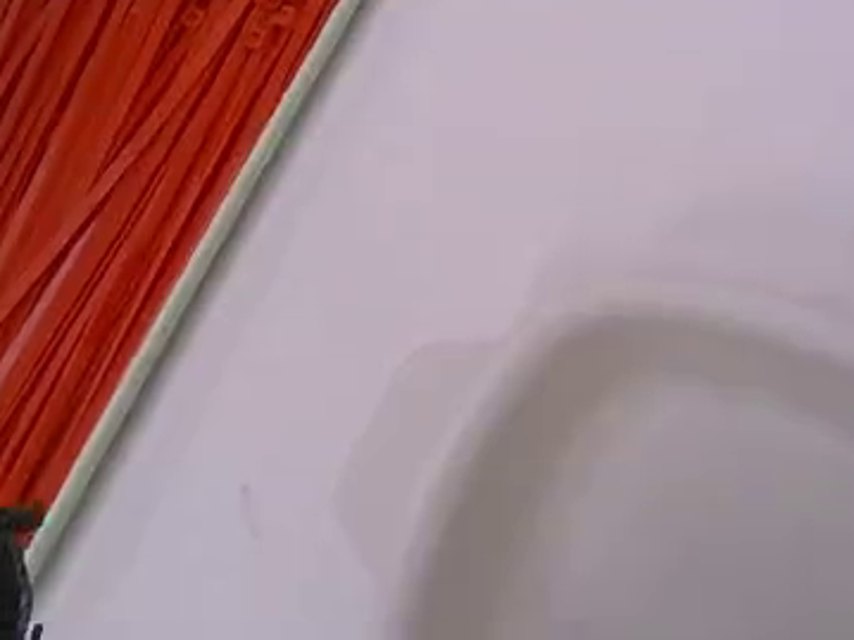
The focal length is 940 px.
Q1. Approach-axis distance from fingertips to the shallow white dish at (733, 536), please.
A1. 11.3 centimetres

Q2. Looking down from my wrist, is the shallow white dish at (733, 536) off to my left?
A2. no

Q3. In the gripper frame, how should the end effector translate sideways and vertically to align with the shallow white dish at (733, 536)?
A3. right: 6.7 centimetres and down: 11.0 centimetres

